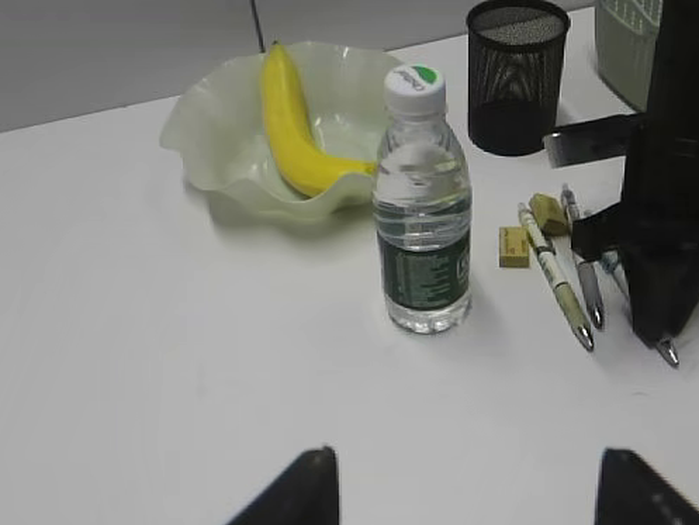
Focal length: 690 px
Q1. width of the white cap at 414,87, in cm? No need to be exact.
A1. 3 centimetres, roughly.

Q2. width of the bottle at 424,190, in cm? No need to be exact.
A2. 5 centimetres, roughly.

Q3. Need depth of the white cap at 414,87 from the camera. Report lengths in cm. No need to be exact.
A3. 34 centimetres, roughly.

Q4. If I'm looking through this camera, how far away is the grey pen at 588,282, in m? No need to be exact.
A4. It's about 0.47 metres away.

